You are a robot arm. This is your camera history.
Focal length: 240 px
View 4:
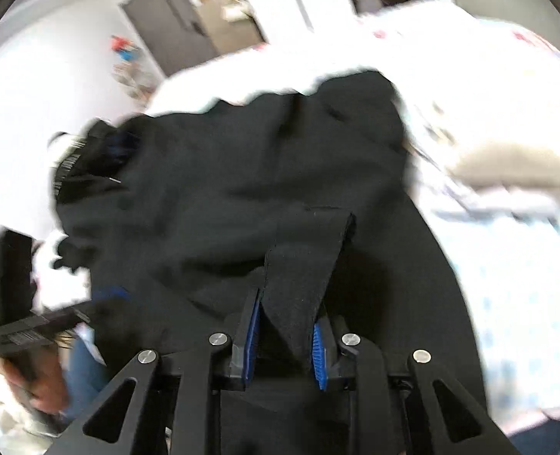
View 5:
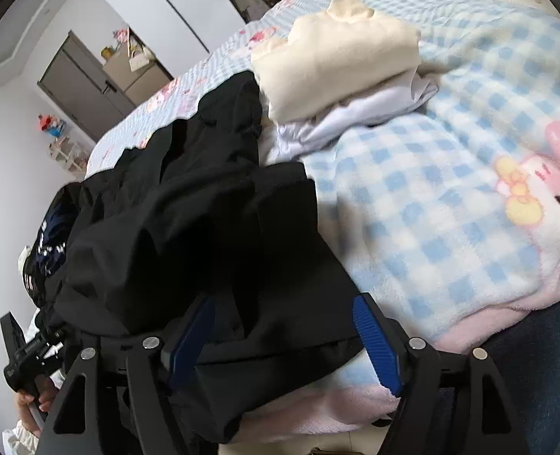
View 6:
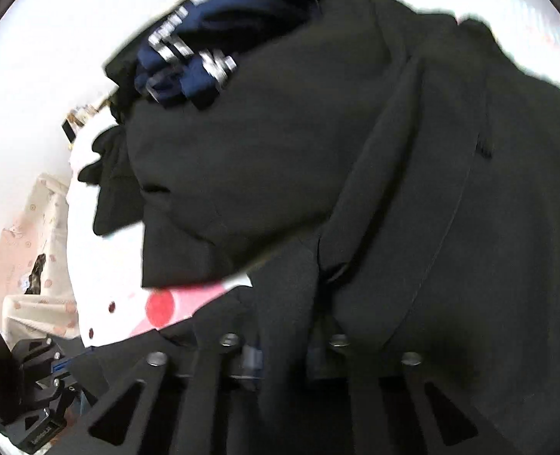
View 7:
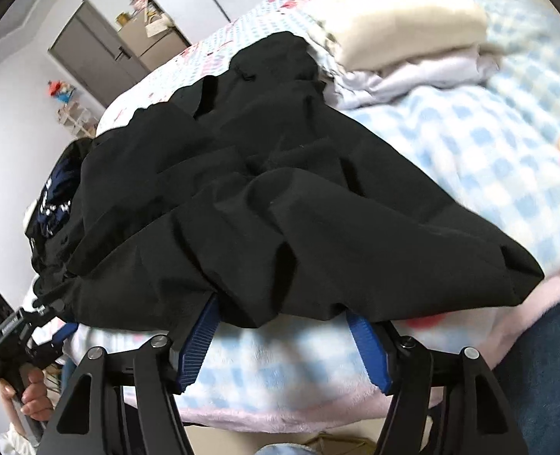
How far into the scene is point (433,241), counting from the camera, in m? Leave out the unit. 0.084
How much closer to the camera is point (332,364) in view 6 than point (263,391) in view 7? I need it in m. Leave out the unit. 0.041
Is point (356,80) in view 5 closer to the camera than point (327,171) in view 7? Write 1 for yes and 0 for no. 0
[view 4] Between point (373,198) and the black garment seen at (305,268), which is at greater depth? point (373,198)
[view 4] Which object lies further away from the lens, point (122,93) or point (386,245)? point (122,93)
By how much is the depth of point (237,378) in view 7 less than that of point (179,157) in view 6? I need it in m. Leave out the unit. 0.038
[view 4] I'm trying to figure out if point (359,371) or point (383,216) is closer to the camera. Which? point (359,371)
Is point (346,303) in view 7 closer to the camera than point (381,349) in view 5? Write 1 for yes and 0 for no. 0
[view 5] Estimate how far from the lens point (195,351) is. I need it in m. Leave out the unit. 0.080
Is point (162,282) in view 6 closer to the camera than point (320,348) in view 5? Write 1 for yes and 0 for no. 0
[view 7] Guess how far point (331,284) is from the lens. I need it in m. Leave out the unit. 0.094
